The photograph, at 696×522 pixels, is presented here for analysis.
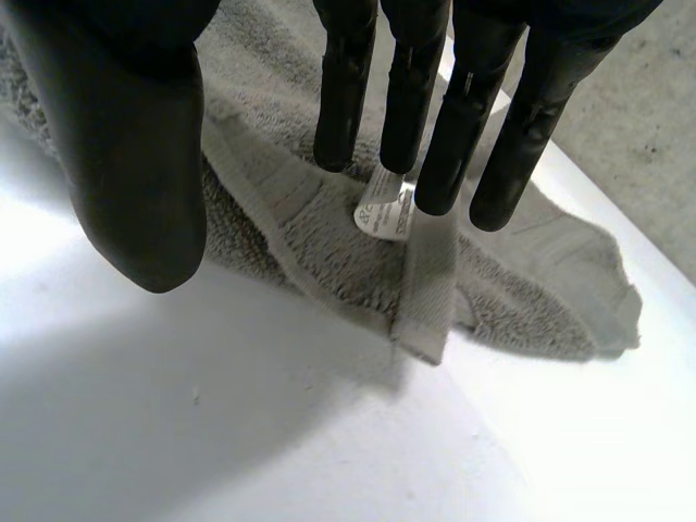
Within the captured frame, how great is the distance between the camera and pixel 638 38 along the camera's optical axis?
21.59 inches

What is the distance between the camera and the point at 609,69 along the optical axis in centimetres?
57.4

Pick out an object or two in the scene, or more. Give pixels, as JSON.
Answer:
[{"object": "towel", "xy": [317, 234]}]

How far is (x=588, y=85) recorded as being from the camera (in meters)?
0.59

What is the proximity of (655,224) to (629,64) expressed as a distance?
215mm

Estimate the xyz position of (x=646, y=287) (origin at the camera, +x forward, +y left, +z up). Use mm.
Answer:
(449, -320, -32)

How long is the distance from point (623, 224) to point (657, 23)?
0.831ft

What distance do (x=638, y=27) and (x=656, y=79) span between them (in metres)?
0.07

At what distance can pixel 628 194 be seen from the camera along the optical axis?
1.924 feet

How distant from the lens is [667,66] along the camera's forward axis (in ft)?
1.75

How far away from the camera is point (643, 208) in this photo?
0.58 metres

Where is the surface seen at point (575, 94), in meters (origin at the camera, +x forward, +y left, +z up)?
(0.605, -0.330, 0.233)

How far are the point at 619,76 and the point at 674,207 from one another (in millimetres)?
188

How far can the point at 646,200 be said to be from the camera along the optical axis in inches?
22.61

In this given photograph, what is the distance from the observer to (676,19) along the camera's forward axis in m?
0.52
